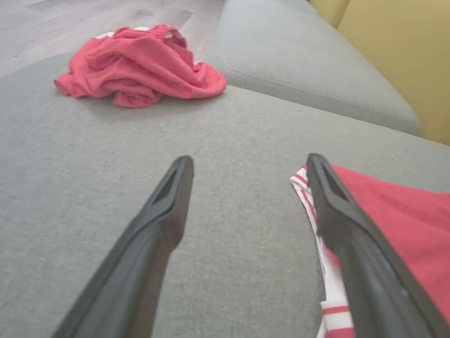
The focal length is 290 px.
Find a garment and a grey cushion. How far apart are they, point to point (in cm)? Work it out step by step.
Garment: at (134, 65), depth ≈ 30.7 cm
Grey cushion: at (14, 184), depth ≈ 20.9 cm
Gap in the image plane ≈ 12.5 cm
Depth gap = 30.7 − 20.9 = 9.8 cm
Straight-line distance = √(gap in the image plane² + depth gap²) = √(12.5² + 9.8²) = 15.9 cm
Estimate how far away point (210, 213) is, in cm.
23.3
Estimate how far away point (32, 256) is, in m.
0.174
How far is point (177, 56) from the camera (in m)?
0.339
